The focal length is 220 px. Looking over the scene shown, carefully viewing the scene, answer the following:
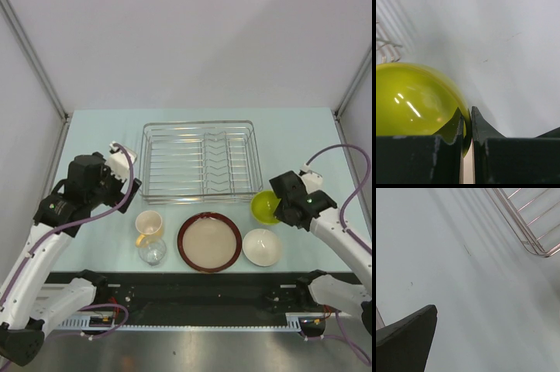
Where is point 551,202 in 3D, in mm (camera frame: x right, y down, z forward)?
(140, -132, 345)

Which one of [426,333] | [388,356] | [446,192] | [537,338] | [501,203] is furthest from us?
[446,192]

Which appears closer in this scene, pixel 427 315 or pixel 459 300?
pixel 427 315

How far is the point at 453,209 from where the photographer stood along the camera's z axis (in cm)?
42.6

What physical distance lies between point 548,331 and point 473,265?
0.582 ft

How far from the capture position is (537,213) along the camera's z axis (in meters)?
0.354

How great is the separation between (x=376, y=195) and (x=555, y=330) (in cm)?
47.9

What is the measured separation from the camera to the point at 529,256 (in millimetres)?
357

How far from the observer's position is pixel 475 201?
1.331 feet

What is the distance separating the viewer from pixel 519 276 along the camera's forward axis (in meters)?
0.363

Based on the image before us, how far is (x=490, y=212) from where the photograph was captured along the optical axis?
392 mm

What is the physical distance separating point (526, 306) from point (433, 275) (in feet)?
0.633

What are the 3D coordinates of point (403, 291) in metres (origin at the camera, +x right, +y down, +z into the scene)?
(-0.134, 0.026, 0.467)

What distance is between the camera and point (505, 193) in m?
0.380

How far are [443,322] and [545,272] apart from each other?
21.4cm

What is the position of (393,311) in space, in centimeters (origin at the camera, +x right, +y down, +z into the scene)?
(-15.7, 6.7, 47.5)

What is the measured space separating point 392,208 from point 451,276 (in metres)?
0.211

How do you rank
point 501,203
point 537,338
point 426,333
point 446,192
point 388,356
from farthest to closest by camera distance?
point 446,192, point 501,203, point 537,338, point 426,333, point 388,356

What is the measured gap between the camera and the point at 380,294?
49.2 centimetres

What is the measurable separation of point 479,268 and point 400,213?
223 millimetres

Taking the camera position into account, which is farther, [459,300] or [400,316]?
[400,316]

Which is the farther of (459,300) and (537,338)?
(459,300)

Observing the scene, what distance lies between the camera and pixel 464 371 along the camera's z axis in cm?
39.7
